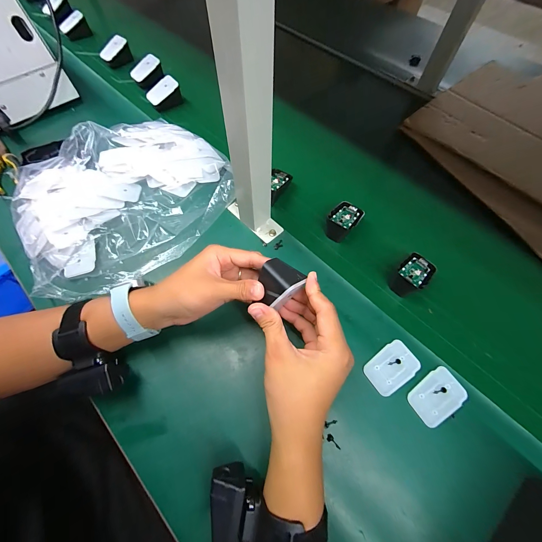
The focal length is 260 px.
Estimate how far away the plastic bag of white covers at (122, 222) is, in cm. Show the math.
Edge pixels: (11, 198), (233, 197)
Physical size ≈ 35.6 cm
Apparent size = sqrt((233 - 11)^2 + (198 - 197)^2) = 222 px
Distance = focal length * physical size / apparent size = 260 * 35.6 / 222 = 41.7 cm
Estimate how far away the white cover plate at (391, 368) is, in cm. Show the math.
Edge pixels: (372, 385), (410, 351)
Physical size ≈ 6.5 cm
Apparent size = sqrt((410 - 372)^2 + (385 - 351)^2) = 51 px
Distance = focal length * physical size / apparent size = 260 * 6.5 / 51 = 33.1 cm
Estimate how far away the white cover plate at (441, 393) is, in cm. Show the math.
Edge pixels: (416, 414), (456, 379)
Physical size ≈ 6.5 cm
Apparent size = sqrt((456 - 416)^2 + (414 - 379)^2) = 53 px
Distance = focal length * physical size / apparent size = 260 * 6.5 / 53 = 31.9 cm
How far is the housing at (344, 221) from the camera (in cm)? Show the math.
Edge pixels: (355, 206), (327, 236)
Physical size ≈ 6.9 cm
Apparent size = sqrt((355 - 327)^2 + (236 - 206)^2) = 41 px
Distance = focal length * physical size / apparent size = 260 * 6.9 / 41 = 43.8 cm
